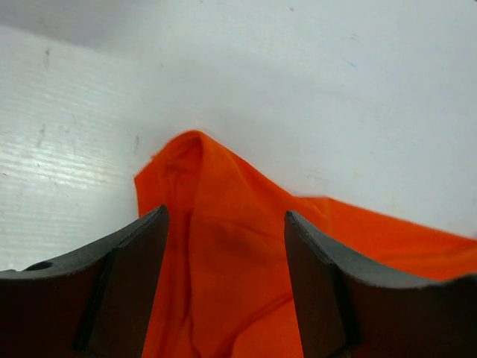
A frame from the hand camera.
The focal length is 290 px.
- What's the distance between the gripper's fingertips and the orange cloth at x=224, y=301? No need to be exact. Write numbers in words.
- five inches
